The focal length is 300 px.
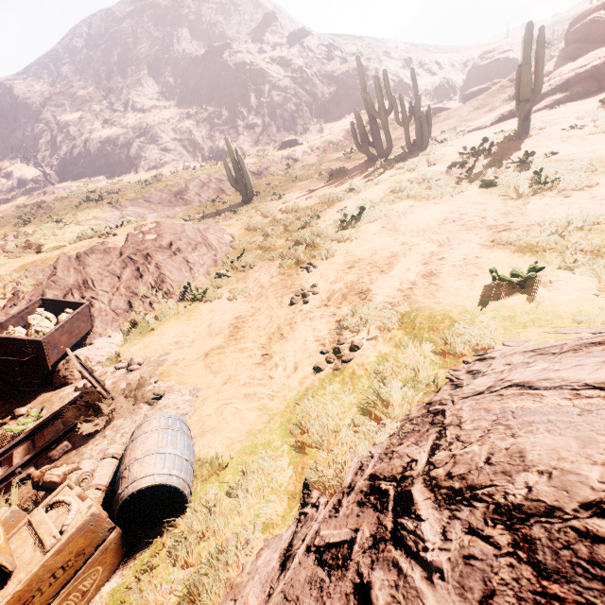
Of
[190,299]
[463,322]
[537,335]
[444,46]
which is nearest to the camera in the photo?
[537,335]

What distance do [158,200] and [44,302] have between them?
19.2 m

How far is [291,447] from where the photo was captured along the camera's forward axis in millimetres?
3176

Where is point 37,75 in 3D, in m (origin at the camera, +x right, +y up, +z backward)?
(-57.85, 49.60, -66.00)

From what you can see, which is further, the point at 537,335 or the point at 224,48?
the point at 224,48

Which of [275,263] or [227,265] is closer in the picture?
[275,263]

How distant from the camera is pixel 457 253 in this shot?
5.87 metres

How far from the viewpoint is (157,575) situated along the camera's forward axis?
2340 millimetres

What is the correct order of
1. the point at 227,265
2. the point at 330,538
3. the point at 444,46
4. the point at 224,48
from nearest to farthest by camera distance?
1. the point at 330,538
2. the point at 227,265
3. the point at 224,48
4. the point at 444,46

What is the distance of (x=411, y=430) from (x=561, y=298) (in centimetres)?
326

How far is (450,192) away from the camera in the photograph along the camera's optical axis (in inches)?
363

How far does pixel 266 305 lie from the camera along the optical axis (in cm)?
675

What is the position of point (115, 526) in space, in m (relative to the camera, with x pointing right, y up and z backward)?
(-1.57, -1.88, -2.55)

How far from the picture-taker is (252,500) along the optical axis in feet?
8.83

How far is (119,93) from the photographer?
59094 millimetres

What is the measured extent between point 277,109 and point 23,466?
52.1 metres

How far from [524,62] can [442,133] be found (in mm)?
8799

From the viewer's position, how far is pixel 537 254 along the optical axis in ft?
16.1

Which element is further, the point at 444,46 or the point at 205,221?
the point at 444,46

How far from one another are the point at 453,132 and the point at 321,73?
39.2m

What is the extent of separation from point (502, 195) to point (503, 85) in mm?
22896

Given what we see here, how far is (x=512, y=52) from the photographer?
3684 centimetres

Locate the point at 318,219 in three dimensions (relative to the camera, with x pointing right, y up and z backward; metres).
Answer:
(0.59, 3.12, -11.41)
